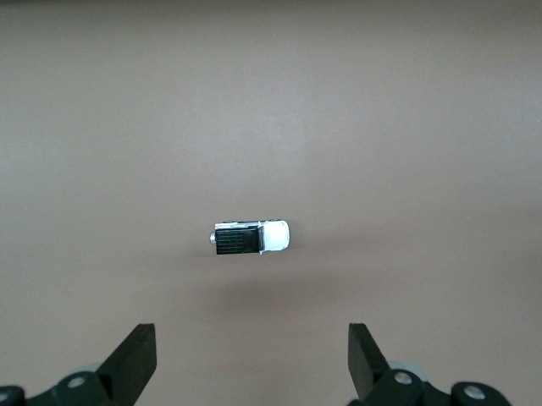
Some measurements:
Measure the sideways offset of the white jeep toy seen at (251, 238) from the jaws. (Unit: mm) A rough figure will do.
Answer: Left 27 millimetres.
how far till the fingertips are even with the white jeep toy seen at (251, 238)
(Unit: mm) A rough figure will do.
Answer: About 370 millimetres.
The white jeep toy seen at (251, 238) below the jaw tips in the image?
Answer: No.
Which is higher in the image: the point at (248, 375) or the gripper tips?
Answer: The gripper tips.
